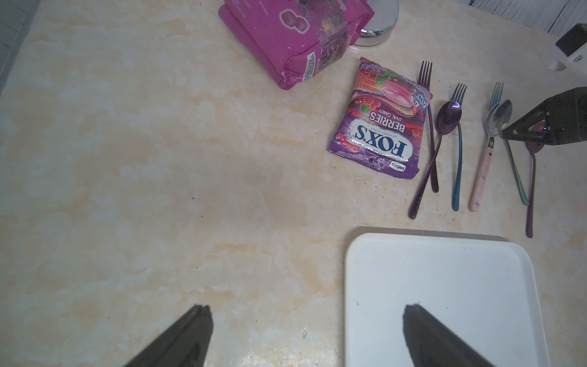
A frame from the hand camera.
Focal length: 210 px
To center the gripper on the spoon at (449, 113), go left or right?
Right
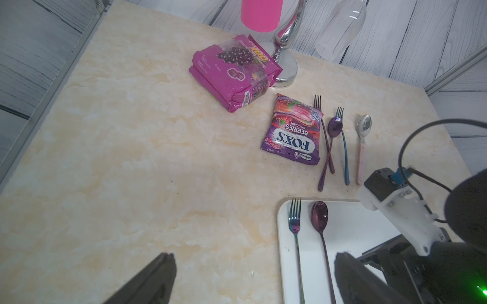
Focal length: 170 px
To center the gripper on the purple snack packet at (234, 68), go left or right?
Left
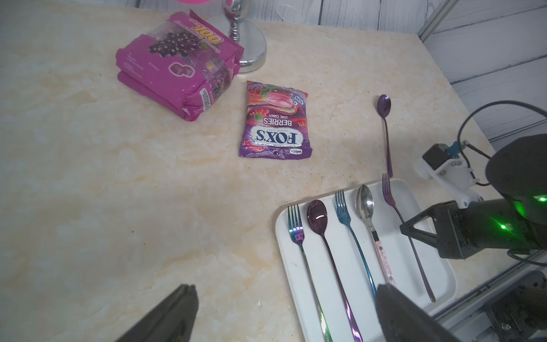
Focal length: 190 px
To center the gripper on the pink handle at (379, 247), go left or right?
Right
